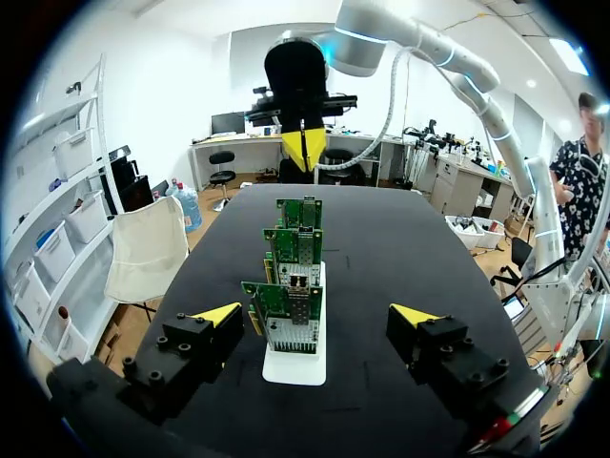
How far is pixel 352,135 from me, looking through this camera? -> Approximately 229.2 cm.
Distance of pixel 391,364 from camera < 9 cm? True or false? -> False.
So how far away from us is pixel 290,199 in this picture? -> Approximately 27.3 cm.
